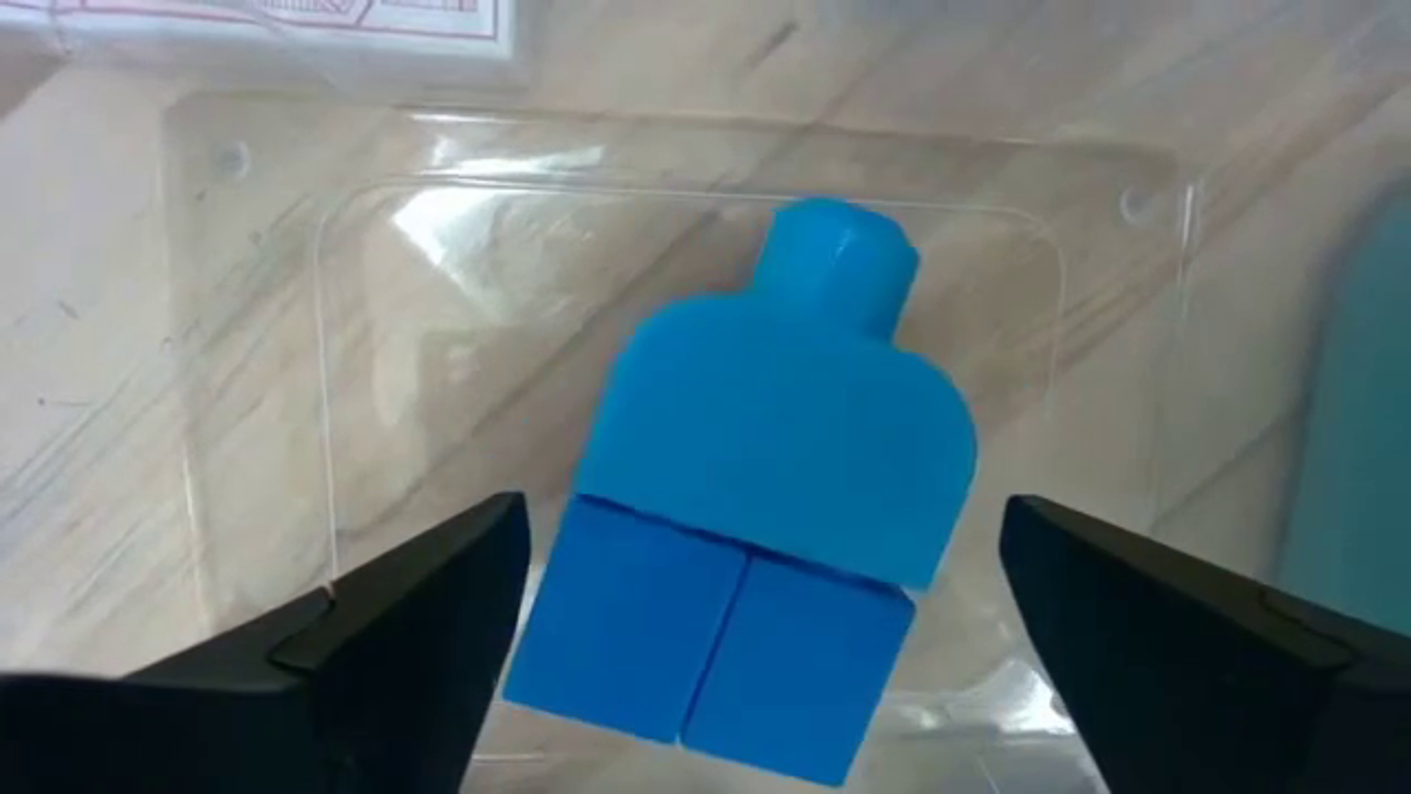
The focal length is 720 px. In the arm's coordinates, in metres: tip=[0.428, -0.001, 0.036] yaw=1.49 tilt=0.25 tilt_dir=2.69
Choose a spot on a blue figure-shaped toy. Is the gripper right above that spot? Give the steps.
Blue figure-shaped toy: pixel (774, 464)
Going straight down, the gripper lands at: (765, 511)
Error right in the image: about 0.001 m
Error up in the image: about 0.008 m
Image right, in the arm's axes = (cos(yaw), sin(yaw)) = (cos(1.49), sin(1.49)) = (0.081, 0.997)
Image up, in the arm's axes = (-sin(yaw), cos(yaw)) = (-0.997, 0.081)
Move = error right * image right + error up * image up = 0.001 * (0.081, 0.997) + 0.008 * (-0.997, 0.081) = (-0.008, 0.002) m
Goal = tip + move = (0.428, -0.001) + (-0.008, 0.002) = (0.420, 0.001) m
Length of the move = sqrt((-0.008)^2 + 0.002^2) = 0.008 m
Lined up (within 0.02 m)? 0.008 < 0.02, so yes
